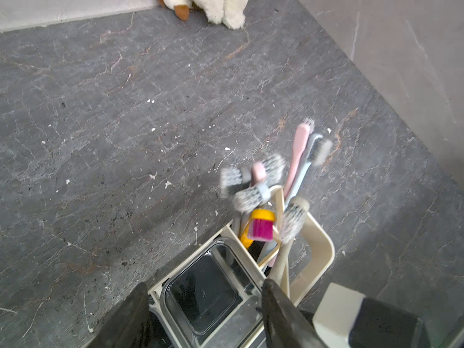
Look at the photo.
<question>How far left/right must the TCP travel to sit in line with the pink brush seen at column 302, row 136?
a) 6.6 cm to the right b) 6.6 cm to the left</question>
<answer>a</answer>
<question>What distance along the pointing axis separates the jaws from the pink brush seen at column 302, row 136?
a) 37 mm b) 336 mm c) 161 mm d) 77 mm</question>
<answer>d</answer>
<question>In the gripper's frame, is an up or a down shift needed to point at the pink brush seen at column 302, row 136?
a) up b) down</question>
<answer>a</answer>
